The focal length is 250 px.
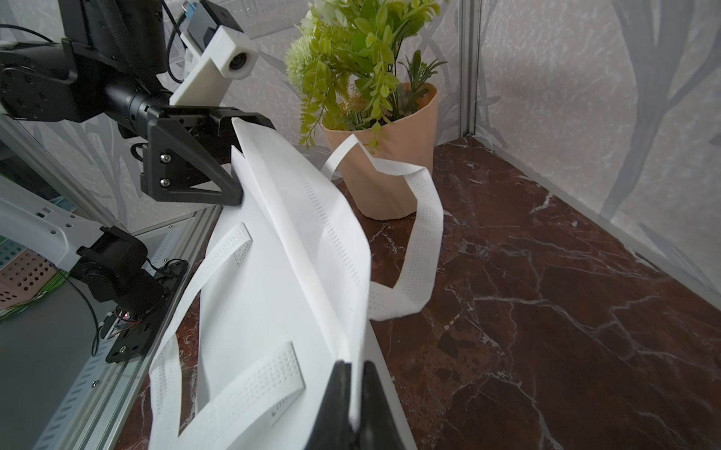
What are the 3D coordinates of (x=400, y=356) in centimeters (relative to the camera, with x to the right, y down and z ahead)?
(5.9, 14.7, 31.0)

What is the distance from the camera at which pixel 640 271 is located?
308 mm

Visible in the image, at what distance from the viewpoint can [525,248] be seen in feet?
1.223

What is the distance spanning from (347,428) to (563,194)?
0.533 m

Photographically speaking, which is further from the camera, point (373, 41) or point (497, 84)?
point (497, 84)

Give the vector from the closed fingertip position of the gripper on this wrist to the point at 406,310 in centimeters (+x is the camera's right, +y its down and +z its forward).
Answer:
(3.0, -0.6, 4.8)

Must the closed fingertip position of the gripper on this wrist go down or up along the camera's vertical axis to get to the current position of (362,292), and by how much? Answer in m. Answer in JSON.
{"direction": "up", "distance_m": 0.024}

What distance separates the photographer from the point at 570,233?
371mm

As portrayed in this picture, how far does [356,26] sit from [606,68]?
0.341 meters

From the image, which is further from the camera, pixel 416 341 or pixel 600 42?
pixel 600 42

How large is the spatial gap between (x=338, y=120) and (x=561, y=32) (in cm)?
36.5

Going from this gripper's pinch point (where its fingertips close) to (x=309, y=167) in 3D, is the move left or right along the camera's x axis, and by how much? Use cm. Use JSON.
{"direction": "left", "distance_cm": 3.2}

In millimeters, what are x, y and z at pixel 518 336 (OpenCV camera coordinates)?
(191, 118, 292)

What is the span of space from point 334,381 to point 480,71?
27.85 inches

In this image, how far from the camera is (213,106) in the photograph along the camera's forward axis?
255mm

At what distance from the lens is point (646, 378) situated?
238 mm

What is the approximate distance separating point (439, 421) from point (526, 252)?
24.8 cm

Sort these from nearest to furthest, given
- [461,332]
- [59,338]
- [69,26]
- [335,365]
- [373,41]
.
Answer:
1. [335,365]
2. [69,26]
3. [373,41]
4. [461,332]
5. [59,338]

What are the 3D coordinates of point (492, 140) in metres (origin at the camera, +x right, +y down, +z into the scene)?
(0.344, -0.200, 0.623)

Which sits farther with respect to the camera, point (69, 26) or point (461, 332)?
point (461, 332)

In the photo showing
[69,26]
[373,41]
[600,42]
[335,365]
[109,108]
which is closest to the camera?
[335,365]

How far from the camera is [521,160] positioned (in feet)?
1.781

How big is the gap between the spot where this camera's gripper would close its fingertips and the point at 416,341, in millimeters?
251

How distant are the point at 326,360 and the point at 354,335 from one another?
0.097ft

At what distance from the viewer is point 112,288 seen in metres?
0.405

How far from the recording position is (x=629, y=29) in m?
0.306

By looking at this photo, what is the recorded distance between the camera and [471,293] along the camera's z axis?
34.4cm
